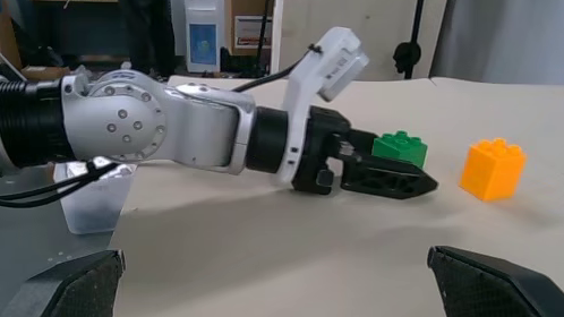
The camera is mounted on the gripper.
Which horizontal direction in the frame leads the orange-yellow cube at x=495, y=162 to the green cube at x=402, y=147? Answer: left
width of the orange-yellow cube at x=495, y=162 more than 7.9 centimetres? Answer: no
